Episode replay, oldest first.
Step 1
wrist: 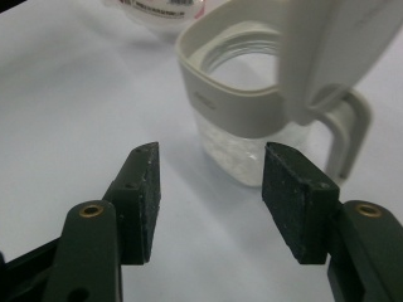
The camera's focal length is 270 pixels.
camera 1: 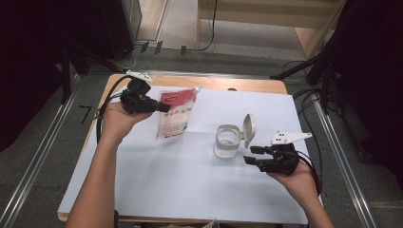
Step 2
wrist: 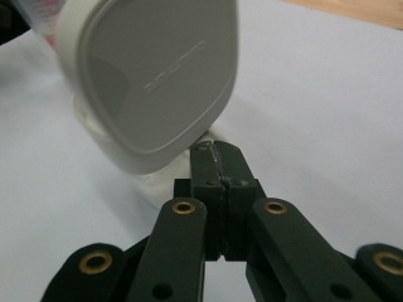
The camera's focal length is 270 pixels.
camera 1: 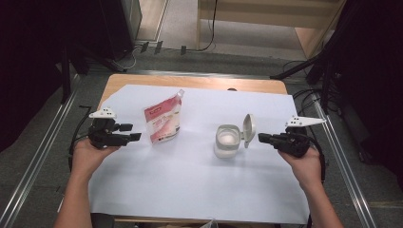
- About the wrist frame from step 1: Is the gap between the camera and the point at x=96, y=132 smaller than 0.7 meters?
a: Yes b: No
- a
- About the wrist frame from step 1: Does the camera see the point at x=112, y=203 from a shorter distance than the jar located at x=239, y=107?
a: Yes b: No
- a
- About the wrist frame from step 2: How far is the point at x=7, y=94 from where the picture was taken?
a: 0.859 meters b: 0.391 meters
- b
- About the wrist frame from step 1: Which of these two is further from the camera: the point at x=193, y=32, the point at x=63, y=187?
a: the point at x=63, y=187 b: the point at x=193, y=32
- a
